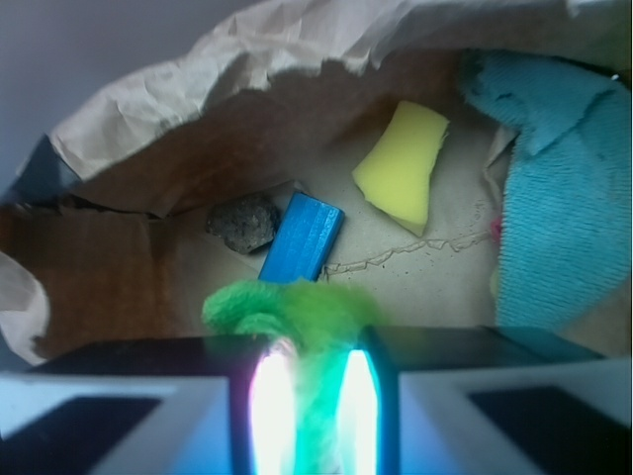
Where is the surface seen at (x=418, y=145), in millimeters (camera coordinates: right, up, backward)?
(56, 45, -152)

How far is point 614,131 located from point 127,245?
0.742ft

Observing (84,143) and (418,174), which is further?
(418,174)

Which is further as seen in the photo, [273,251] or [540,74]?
[273,251]

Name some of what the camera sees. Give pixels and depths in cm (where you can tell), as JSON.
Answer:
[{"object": "green animal", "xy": [298, 312]}, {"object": "blue block", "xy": [302, 238], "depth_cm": 17.3}]

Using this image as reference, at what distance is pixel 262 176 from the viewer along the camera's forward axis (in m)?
0.189

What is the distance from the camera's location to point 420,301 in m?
0.176

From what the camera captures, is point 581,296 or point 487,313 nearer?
point 581,296

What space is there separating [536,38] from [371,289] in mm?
132

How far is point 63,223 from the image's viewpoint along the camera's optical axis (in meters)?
0.129

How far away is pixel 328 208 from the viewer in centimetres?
17.0

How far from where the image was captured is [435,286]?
0.572 ft

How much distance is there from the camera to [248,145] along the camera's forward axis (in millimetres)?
178

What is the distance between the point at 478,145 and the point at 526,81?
0.134ft

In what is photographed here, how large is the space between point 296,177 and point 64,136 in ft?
0.388

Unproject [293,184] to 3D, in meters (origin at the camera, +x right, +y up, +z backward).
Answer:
(-0.004, 0.033, -0.187)

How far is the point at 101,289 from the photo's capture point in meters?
0.154

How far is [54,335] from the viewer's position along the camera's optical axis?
0.428 ft
